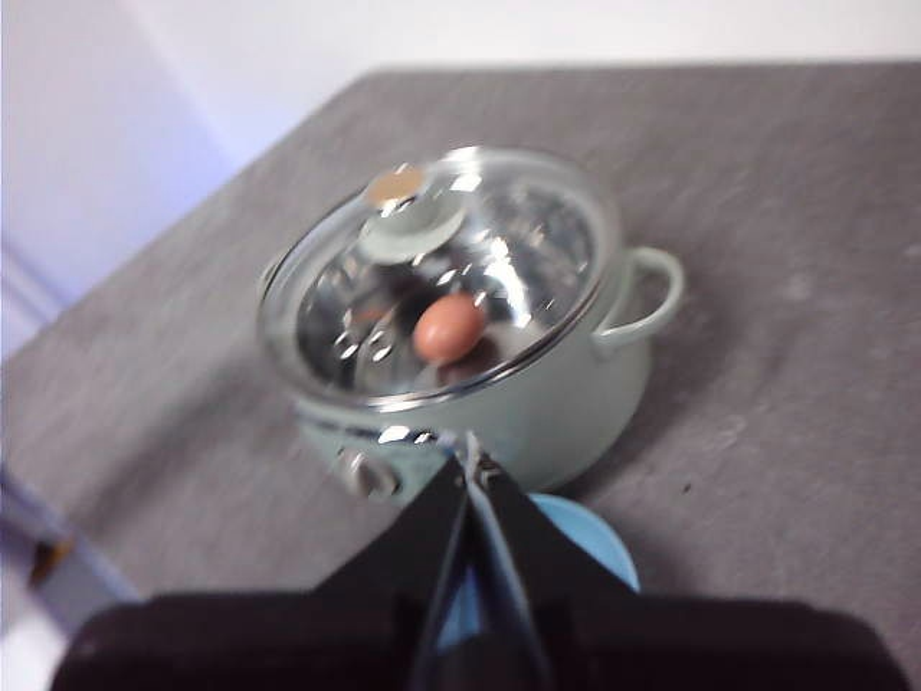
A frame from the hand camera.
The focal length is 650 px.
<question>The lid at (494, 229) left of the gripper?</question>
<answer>No.</answer>
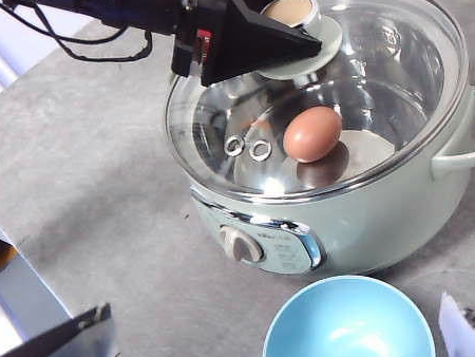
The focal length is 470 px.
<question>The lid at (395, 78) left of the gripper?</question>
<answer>No.</answer>
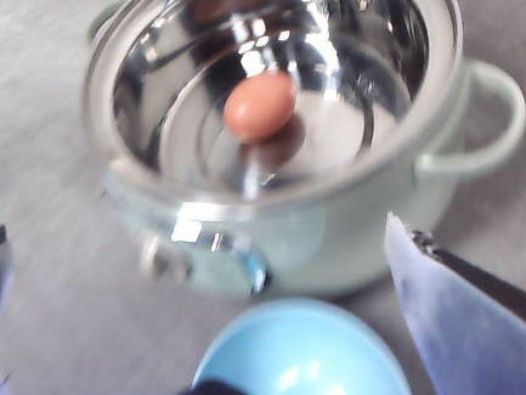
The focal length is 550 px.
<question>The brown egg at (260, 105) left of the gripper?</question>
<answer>No.</answer>
